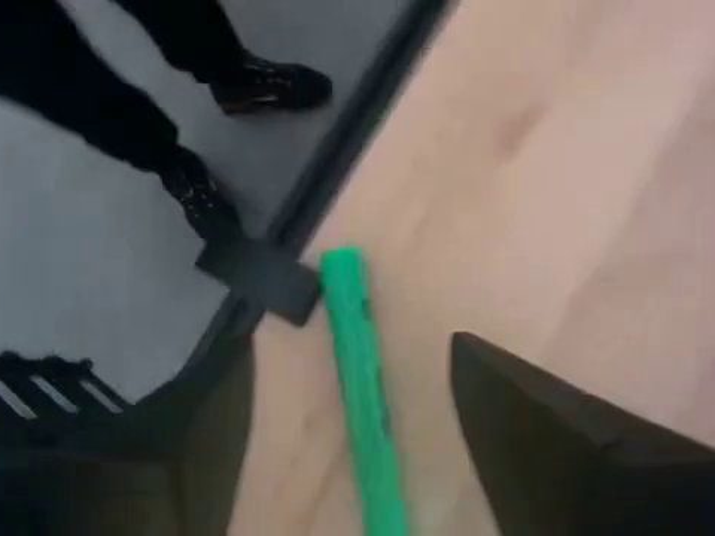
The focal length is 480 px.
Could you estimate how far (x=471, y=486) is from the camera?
0.18m

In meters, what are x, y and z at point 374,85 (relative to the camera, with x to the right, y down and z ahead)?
(0.007, -0.082, 0.219)

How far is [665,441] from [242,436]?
0.218 ft

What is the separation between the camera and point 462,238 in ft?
0.65

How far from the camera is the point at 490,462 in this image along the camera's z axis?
0.09 metres

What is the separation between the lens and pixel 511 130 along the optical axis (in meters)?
0.20

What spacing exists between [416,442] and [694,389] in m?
0.10

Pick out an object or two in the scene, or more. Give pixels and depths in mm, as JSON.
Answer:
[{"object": "green marker", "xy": [362, 389], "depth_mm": 184}]

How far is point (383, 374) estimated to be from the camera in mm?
192

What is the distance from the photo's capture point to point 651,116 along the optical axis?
19.5 centimetres

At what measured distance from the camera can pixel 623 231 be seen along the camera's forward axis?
18.8 centimetres

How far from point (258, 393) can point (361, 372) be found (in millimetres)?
47

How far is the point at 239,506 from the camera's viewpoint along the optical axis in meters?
0.19

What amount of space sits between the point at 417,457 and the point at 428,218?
94 mm

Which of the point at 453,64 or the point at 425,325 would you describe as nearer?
the point at 425,325

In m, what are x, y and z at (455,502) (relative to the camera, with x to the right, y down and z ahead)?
(0.035, 0.085, 0.178)
